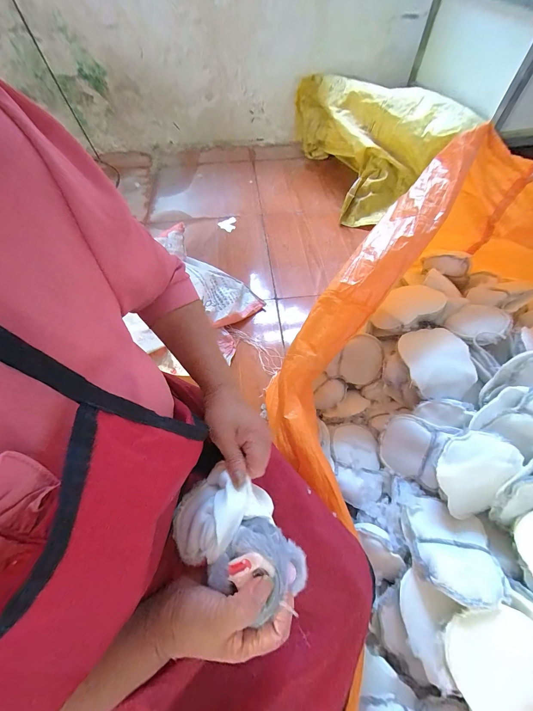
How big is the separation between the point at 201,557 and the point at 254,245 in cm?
124.5

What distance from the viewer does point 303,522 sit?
395mm

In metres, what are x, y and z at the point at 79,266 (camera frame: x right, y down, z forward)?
(-0.132, -0.063, 0.195)

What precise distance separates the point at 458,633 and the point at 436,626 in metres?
0.030

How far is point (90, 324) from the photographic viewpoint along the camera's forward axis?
203mm

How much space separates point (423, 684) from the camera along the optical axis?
46.9cm

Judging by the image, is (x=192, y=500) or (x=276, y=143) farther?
(x=276, y=143)

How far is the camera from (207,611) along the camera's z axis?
244 mm

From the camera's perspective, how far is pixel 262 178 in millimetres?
1495

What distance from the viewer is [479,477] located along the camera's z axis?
47.0 centimetres

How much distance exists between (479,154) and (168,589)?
0.915 metres

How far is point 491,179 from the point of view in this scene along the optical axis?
612 millimetres

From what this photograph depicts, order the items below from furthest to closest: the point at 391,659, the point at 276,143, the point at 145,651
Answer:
1. the point at 276,143
2. the point at 391,659
3. the point at 145,651

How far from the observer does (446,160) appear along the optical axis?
590 millimetres

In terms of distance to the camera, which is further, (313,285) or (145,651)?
(313,285)

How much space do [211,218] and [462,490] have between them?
143.2 centimetres

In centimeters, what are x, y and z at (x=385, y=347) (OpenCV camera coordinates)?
(31.0, -2.0, 71.7)

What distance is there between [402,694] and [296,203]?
5.358 ft

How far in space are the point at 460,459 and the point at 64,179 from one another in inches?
25.11

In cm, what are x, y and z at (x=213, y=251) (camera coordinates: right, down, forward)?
(-24.5, -48.0, 126.9)

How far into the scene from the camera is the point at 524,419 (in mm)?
491

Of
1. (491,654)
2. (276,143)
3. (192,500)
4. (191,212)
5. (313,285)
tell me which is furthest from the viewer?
(276,143)

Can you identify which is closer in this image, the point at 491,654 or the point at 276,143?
the point at 491,654
